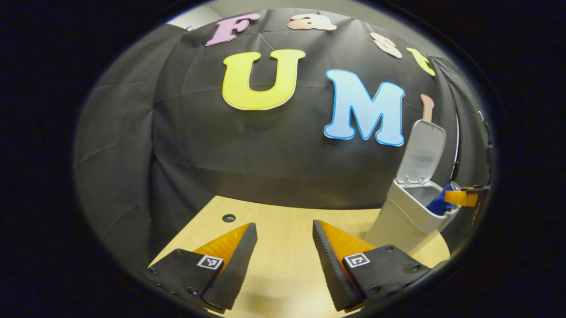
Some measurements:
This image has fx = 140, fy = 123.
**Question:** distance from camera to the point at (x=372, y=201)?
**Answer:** Approx. 590 millimeters.

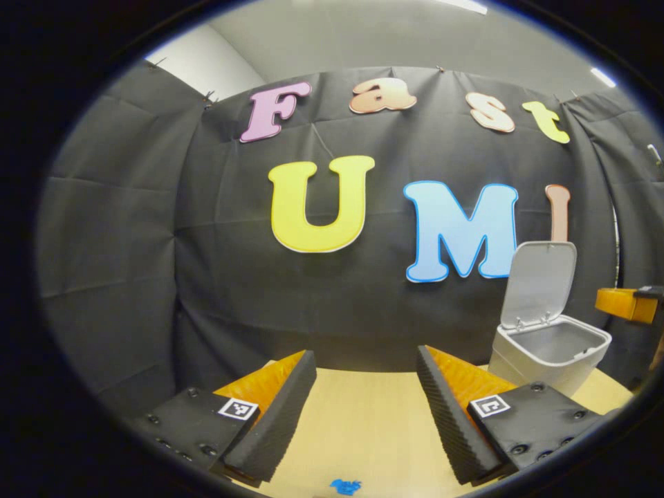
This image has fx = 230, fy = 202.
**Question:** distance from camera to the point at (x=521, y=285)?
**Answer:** Approx. 296 millimeters.

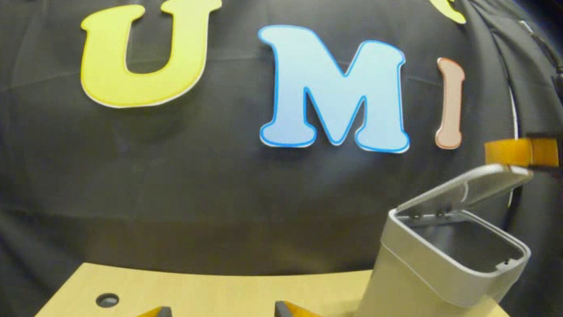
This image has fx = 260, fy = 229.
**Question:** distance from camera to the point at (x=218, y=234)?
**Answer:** Approx. 560 millimeters.

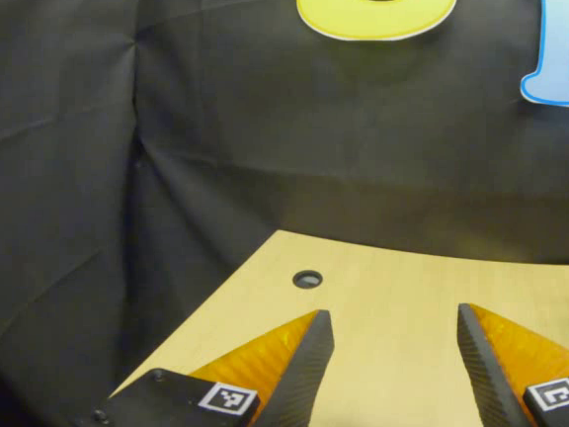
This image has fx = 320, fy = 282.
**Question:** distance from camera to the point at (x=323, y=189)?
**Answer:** Approx. 638 millimeters.

